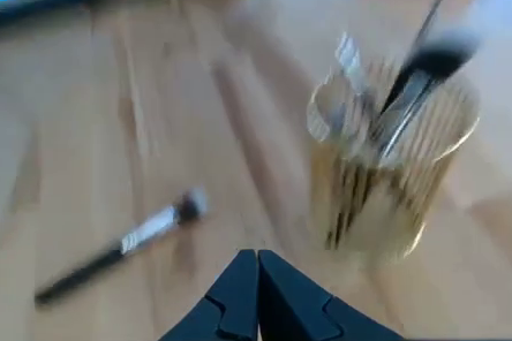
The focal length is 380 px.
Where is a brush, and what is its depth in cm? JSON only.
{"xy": [189, 209], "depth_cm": 29.0}
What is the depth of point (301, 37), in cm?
42.7
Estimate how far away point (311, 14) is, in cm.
45.2
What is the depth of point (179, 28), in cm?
48.7
